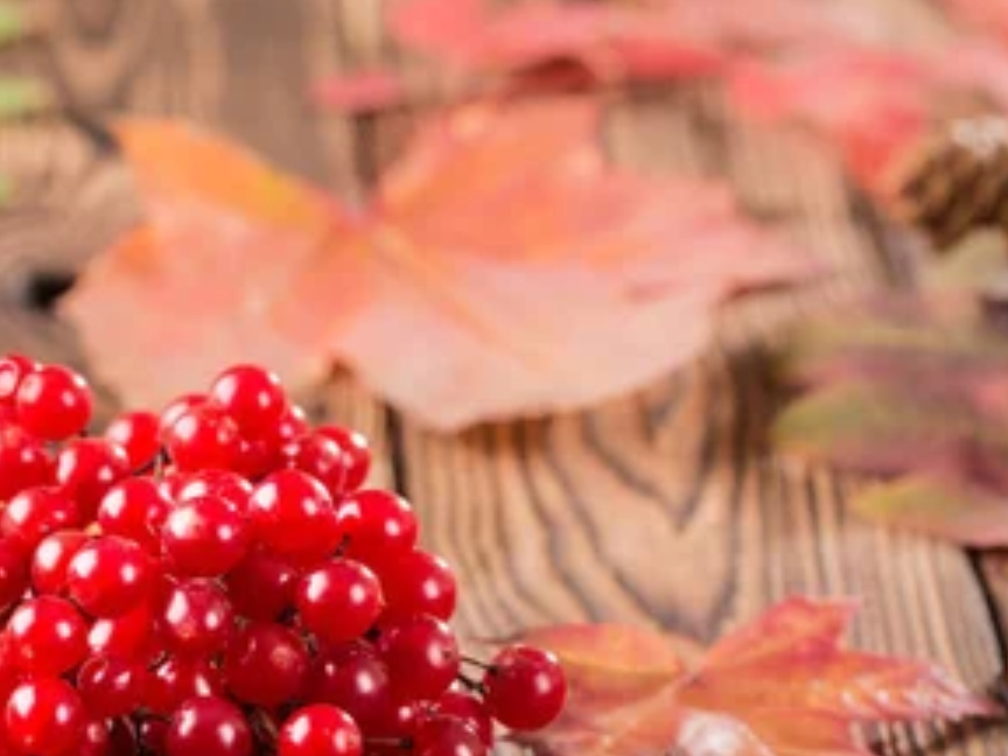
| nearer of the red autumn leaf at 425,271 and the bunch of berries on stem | The bunch of berries on stem. |
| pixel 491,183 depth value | 26 in. |
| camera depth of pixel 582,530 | 24 in. |
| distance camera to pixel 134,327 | 25 in. |
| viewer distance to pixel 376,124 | 29 in. |
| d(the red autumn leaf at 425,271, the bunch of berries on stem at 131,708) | 7 in. |
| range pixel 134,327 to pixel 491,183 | 3 in. |
